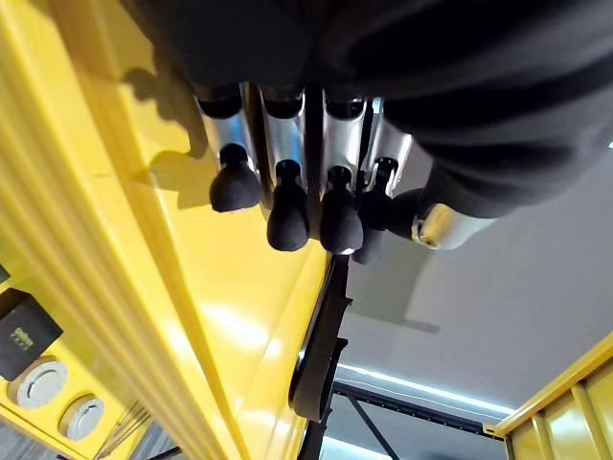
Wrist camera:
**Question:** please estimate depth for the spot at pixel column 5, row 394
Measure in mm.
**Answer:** 467

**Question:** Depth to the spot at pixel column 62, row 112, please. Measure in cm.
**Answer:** 7.3

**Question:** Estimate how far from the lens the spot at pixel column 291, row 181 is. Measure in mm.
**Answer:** 103

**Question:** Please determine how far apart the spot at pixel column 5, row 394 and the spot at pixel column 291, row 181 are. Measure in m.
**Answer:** 0.652

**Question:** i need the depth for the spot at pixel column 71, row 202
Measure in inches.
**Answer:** 3.4

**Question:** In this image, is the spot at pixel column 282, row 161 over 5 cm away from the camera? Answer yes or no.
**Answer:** Yes

